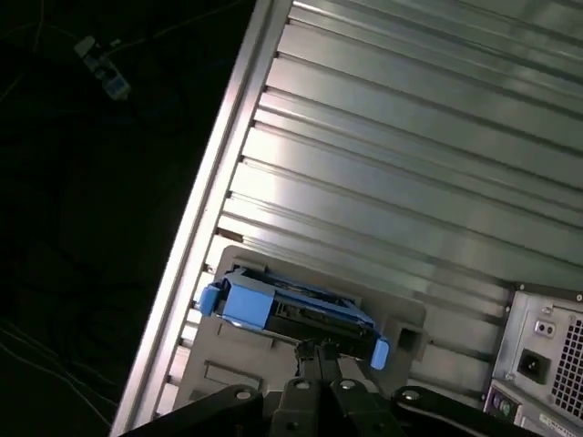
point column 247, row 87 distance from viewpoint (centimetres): 39.0
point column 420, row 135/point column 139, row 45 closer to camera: point column 420, row 135
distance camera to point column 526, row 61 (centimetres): 39.1
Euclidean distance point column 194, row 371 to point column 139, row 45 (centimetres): 122.6
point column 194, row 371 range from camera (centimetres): 35.6
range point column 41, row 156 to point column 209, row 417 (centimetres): 139.1
